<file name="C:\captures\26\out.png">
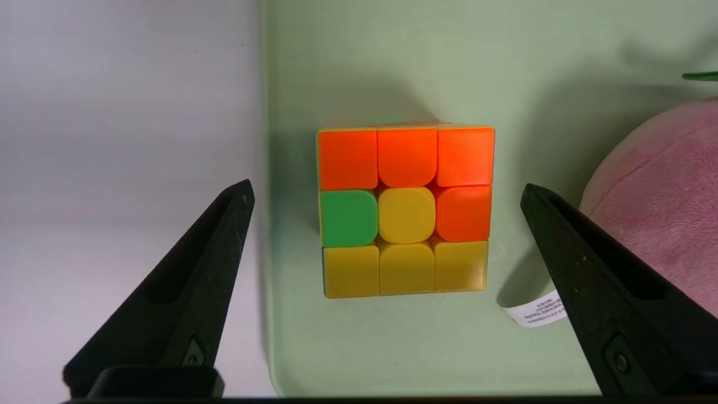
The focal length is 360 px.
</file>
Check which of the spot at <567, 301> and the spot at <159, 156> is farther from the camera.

The spot at <159, 156> is further away.

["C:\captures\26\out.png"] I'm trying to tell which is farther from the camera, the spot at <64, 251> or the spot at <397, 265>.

The more distant is the spot at <64, 251>.

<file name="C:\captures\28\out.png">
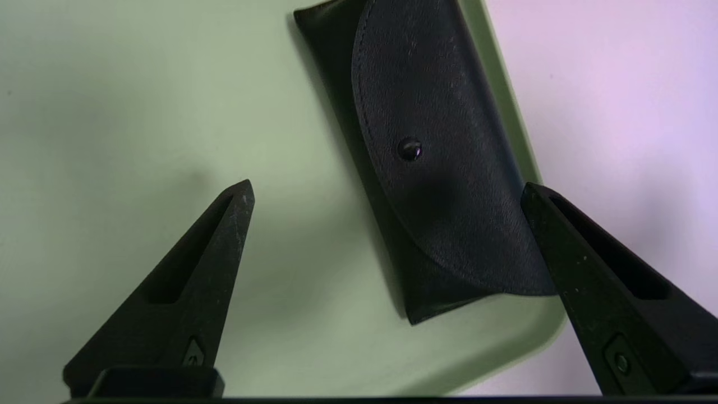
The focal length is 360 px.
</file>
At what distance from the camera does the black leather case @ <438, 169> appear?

Depth: 15.7 cm.

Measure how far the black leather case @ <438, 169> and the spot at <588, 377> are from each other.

The distance is about 16.3 cm.

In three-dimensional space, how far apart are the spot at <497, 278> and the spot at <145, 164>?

approx 16.6 cm

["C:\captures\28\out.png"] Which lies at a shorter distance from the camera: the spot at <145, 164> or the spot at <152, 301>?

Closer: the spot at <152, 301>

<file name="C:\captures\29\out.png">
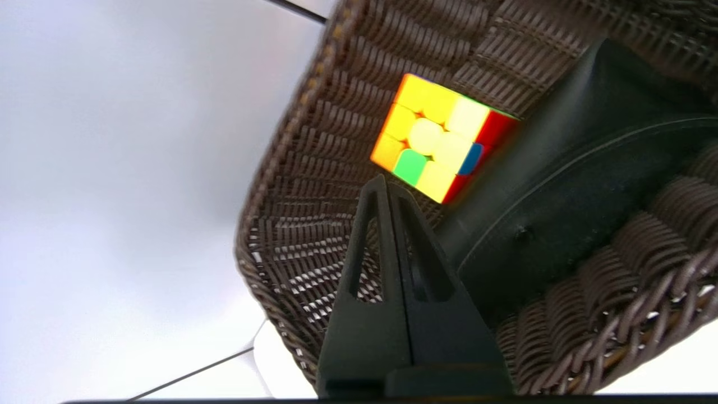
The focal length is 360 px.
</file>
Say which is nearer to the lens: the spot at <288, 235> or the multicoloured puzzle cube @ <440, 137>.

Pretty sure it's the multicoloured puzzle cube @ <440, 137>.

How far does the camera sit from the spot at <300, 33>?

The spot at <300, 33> sits about 20.3 cm away.

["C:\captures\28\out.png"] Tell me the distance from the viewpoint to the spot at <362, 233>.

Around 18.3 cm.

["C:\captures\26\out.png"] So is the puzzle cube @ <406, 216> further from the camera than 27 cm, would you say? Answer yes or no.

no

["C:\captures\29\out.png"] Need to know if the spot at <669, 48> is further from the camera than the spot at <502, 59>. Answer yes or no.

no

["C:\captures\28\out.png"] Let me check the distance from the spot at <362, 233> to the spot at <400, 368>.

I'd say 7.2 cm.

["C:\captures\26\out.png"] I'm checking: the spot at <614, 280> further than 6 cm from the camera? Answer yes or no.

yes

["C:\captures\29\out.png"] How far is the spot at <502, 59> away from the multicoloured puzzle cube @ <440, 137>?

That's roughly 8.4 cm.

